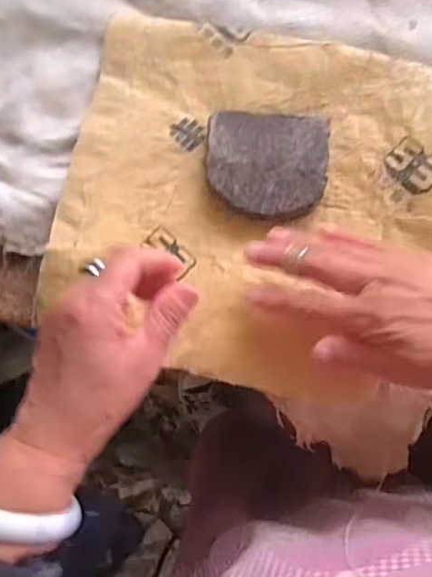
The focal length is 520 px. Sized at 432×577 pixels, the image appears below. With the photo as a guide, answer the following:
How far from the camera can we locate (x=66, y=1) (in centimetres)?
44.2

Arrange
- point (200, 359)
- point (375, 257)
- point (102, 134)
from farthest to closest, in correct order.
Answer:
point (102, 134), point (200, 359), point (375, 257)

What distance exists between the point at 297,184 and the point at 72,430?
22.9 cm

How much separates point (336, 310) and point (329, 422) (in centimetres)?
11.5

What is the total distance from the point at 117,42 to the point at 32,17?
0.270 ft

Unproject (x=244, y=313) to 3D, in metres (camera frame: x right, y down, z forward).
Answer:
(0.020, 0.018, 0.370)

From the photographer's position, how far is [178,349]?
37.9 centimetres

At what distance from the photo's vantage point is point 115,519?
1.172 meters

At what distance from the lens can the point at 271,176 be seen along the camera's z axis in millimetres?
385

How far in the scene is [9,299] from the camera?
1.388 ft

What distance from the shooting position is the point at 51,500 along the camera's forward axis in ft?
0.894

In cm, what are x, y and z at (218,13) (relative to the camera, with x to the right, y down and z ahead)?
(0.2, -22.0, 42.2)

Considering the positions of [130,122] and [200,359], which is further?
[130,122]

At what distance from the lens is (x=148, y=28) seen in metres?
0.424

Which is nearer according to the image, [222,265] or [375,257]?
[375,257]

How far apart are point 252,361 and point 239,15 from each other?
274 millimetres

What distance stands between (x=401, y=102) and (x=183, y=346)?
0.240 meters

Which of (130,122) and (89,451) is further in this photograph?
(130,122)

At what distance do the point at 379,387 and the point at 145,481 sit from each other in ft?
3.121

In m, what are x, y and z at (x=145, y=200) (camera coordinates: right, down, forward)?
(-0.054, -0.068, 0.406)

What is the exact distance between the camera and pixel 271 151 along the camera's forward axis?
0.387 m

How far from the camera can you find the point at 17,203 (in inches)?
16.35

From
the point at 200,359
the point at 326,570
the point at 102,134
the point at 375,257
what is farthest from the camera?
the point at 102,134
